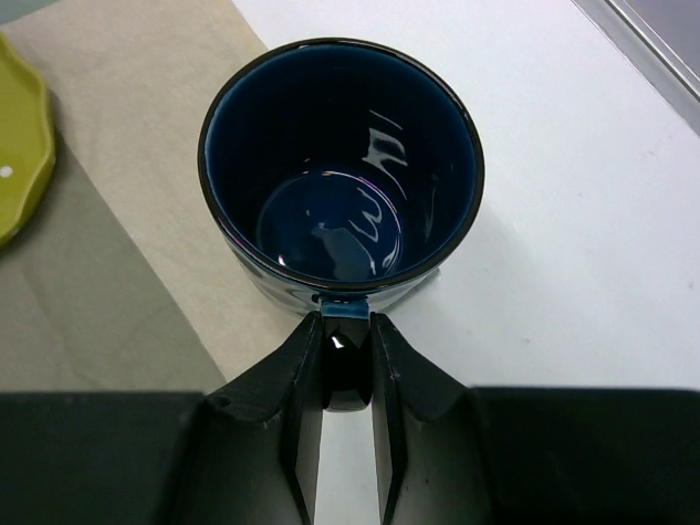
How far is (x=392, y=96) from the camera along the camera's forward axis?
158mm

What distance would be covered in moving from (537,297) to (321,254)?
6.95 inches

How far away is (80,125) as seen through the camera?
0.954ft

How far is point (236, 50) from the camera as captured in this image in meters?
0.31

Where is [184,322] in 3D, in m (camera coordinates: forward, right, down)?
(0.268, -0.103, 0.037)

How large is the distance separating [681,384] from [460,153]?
0.860ft

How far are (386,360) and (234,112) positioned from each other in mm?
97

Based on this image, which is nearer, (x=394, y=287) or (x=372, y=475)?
(x=394, y=287)

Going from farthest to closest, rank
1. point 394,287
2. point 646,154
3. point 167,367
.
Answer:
1. point 646,154
2. point 167,367
3. point 394,287

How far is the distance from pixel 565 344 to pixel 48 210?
349 mm

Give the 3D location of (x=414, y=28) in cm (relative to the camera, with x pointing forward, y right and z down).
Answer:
(33.4, 5.0, -18.1)

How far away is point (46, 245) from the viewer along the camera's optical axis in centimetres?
27.1

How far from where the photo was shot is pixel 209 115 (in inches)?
5.22

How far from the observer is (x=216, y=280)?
0.28 meters

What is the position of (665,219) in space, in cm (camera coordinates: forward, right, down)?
(31.6, 23.0, -3.1)

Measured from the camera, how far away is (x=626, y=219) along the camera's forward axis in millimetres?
313

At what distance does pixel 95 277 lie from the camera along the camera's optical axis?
0.884ft

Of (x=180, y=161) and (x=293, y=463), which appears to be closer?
(x=293, y=463)

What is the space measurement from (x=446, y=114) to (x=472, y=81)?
21.0cm

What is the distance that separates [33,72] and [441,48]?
11.14 inches

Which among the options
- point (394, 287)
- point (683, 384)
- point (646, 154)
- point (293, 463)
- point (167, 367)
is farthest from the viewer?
point (646, 154)

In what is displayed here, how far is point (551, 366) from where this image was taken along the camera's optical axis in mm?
285
